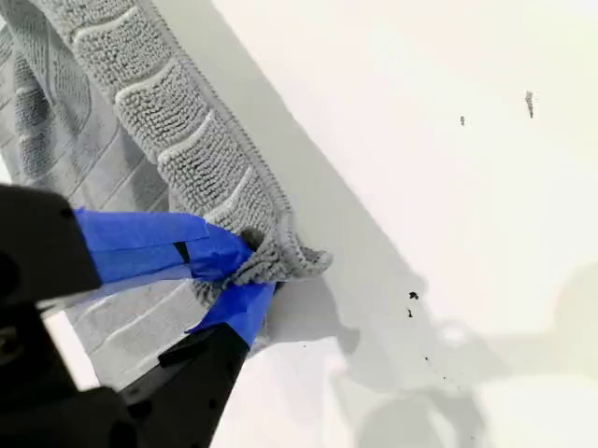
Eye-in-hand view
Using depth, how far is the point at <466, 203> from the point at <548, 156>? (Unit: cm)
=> 3.2
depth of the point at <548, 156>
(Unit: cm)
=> 14.6
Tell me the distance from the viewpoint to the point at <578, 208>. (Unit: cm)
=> 14.5
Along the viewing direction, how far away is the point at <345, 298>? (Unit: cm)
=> 20.1
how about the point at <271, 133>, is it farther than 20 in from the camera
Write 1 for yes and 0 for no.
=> 0
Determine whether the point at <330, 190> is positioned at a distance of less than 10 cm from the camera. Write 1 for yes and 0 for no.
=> 0
